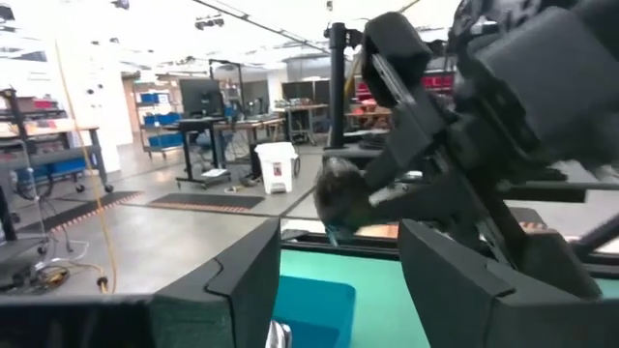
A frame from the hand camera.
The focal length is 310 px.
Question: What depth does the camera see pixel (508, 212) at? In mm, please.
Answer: 160 mm

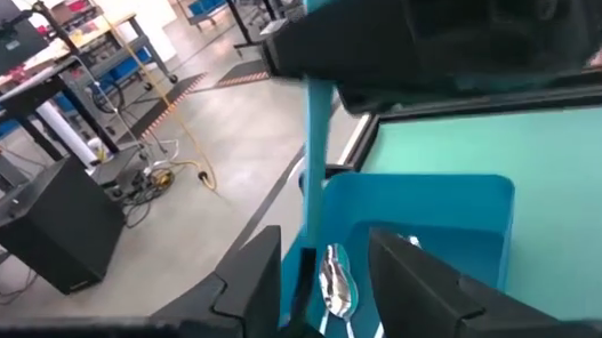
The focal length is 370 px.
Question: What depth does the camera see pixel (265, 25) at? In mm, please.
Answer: 4655 mm

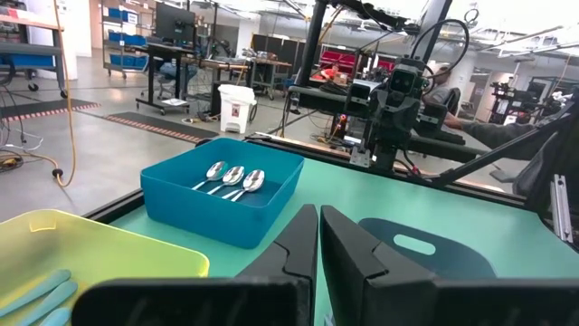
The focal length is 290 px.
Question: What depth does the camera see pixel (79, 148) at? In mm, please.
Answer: 2675 mm

